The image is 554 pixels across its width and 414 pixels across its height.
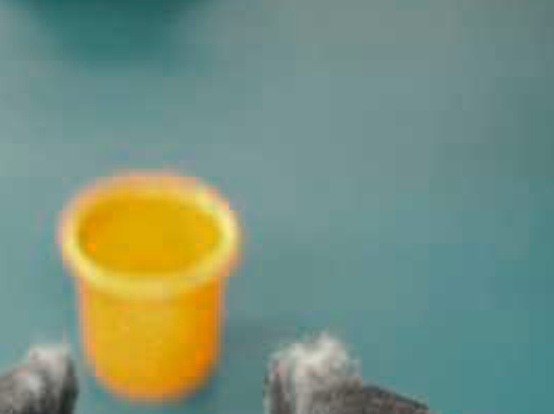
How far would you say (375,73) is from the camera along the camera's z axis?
661 mm

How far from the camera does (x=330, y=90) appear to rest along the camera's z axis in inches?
25.49

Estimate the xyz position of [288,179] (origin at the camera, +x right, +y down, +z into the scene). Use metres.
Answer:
(0.005, -0.012, 0.590)

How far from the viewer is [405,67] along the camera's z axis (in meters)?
0.666

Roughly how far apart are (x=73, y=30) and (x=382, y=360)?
263 mm

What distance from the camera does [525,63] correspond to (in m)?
0.677

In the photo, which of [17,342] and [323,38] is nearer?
[17,342]

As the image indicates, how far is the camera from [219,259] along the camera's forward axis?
18.02 inches

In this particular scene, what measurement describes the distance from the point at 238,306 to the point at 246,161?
0.312ft

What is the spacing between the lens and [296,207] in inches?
22.66

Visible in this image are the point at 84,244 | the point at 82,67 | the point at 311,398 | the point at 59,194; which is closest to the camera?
the point at 311,398

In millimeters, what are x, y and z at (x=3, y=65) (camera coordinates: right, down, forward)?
(-130, -67, 645)

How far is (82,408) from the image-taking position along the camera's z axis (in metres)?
0.475

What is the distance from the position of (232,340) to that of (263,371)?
20 millimetres

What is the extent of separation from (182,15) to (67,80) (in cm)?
8.1

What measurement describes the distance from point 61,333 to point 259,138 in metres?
0.153

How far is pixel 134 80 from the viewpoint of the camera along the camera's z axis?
2.110 feet

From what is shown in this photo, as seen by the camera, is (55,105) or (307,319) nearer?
(307,319)

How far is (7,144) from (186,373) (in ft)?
0.553

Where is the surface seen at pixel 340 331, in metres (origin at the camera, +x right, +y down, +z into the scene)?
(0.024, 0.048, 0.516)

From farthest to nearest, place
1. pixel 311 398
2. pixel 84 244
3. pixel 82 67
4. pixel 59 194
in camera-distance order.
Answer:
pixel 82 67
pixel 59 194
pixel 84 244
pixel 311 398

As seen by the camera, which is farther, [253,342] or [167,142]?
[167,142]

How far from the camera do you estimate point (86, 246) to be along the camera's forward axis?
47.5 cm
